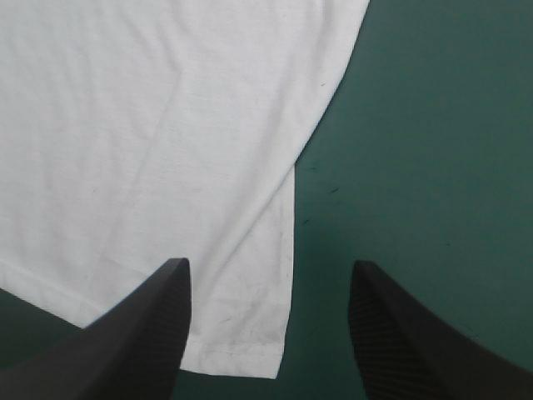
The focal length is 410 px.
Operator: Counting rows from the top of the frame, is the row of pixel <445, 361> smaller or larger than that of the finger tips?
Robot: larger
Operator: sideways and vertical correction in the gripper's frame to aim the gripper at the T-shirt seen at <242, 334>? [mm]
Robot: left 18 / down 138
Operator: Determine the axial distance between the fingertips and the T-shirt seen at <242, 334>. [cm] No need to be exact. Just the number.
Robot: 14
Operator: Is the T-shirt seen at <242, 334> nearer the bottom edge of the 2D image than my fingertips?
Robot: yes
